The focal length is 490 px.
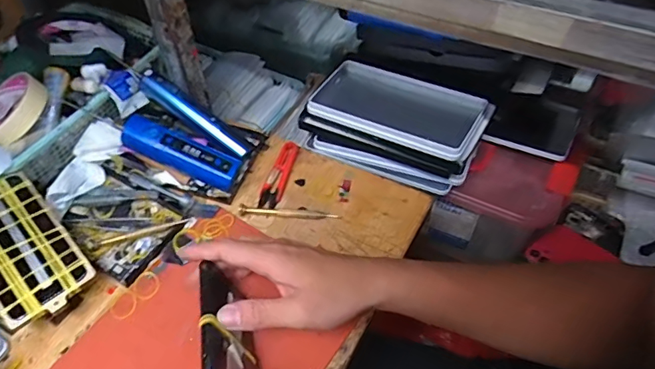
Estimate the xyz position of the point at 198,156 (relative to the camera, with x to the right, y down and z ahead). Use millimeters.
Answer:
(-140, -31, 522)

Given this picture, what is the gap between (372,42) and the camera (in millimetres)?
589

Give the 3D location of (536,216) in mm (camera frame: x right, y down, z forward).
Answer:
(223, 35, 547)

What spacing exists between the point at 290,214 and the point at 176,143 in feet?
0.48

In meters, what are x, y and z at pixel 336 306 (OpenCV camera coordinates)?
(0.006, 0.095, 0.379)

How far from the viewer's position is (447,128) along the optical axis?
596mm

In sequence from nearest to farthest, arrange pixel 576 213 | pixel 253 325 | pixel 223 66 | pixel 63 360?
pixel 253 325 → pixel 63 360 → pixel 576 213 → pixel 223 66

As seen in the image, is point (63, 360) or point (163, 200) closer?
point (63, 360)

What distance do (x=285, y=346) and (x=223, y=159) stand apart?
211 mm

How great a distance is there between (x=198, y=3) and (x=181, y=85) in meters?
0.43

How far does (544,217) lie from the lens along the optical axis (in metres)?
0.55

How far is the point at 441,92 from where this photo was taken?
0.57 m

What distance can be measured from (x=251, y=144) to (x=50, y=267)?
0.812ft

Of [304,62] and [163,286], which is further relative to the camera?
[304,62]

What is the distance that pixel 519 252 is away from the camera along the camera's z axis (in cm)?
61.9

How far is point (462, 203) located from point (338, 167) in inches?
5.92

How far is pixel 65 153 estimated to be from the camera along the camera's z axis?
1.778 ft

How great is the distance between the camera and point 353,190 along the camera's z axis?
1.777 ft

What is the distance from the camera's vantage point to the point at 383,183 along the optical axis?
55.1 centimetres

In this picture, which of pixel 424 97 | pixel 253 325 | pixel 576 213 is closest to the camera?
pixel 253 325

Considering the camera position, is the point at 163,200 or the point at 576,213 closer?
the point at 163,200

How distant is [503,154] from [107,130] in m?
0.46

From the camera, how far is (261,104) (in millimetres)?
782
